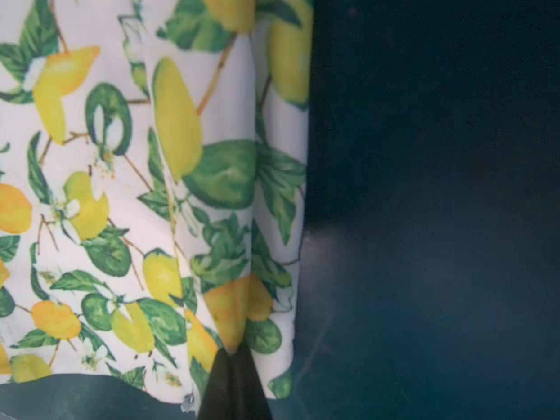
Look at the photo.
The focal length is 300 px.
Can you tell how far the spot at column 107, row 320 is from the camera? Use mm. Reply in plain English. From the lens, the spot at column 107, row 320 is about 128 mm away.
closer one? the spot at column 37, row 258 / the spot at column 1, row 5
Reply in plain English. Of the spot at column 37, row 258 and the spot at column 1, row 5, the camera is closer to the spot at column 1, row 5.
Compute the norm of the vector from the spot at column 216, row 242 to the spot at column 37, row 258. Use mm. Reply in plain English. The straight-line distance between the spot at column 216, row 242 and the spot at column 37, row 258 is 90 mm.
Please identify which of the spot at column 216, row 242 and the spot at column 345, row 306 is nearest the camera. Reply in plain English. Between the spot at column 216, row 242 and the spot at column 345, row 306, the one that comes first in depth is the spot at column 216, row 242.
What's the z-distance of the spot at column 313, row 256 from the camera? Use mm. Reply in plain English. The camera is separated from the spot at column 313, row 256 by 111 mm.
